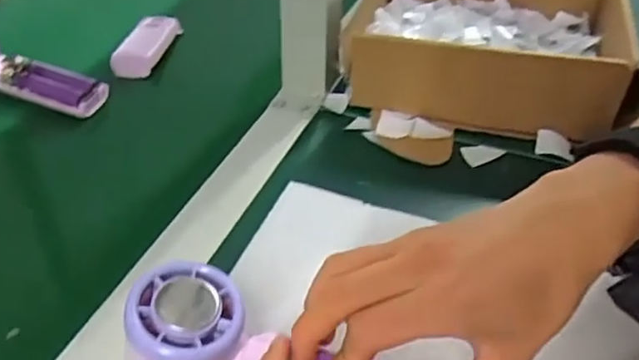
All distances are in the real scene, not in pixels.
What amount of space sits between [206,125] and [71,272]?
10.97 inches

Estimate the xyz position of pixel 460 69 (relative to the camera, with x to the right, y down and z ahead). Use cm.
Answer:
(10.5, -8.3, 47.7)

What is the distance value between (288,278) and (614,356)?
0.186m

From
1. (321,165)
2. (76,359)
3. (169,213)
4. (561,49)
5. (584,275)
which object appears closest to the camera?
(584,275)

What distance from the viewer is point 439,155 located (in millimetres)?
484

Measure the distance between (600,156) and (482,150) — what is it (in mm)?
164

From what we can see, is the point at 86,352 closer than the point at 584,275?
No

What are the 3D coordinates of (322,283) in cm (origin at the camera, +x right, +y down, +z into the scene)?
(0.1, 4.9, 30.1)

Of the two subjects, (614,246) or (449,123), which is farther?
(449,123)

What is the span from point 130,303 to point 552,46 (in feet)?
1.538

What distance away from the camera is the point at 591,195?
0.309 metres

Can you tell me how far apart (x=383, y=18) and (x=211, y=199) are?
0.819 feet

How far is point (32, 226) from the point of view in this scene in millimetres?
786

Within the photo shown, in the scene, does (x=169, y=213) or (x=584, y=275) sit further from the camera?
(x=169, y=213)

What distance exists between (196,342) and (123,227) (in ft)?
2.084

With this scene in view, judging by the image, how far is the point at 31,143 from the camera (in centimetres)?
75.8

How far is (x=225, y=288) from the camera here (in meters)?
0.306

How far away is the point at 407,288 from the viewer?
28.0 centimetres

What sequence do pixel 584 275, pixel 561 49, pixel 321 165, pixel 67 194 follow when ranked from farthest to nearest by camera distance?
pixel 67 194 → pixel 561 49 → pixel 321 165 → pixel 584 275

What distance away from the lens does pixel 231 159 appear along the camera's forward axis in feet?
1.579

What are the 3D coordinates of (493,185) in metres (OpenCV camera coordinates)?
(0.125, 0.004, 0.467)

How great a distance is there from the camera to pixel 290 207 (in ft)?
1.383

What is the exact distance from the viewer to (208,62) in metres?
0.859
